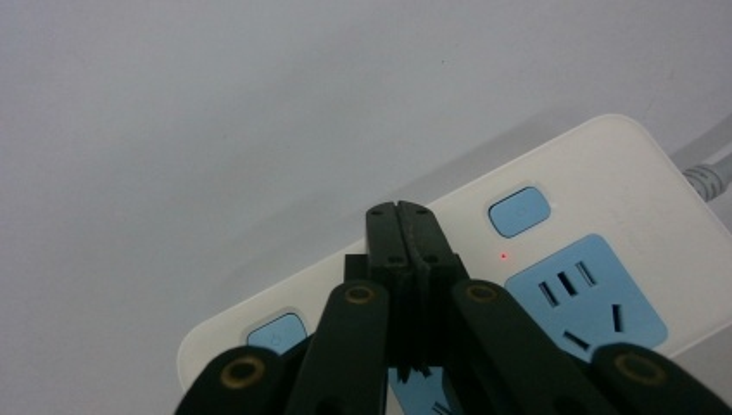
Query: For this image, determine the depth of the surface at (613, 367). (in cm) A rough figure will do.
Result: 6 centimeters
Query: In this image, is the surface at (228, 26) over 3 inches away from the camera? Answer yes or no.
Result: Yes
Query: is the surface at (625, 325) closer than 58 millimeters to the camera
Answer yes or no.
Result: No
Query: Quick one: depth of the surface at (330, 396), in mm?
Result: 49 millimeters
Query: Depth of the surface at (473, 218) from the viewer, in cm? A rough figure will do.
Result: 12 centimeters
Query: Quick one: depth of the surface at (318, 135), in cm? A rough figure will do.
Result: 16 centimeters
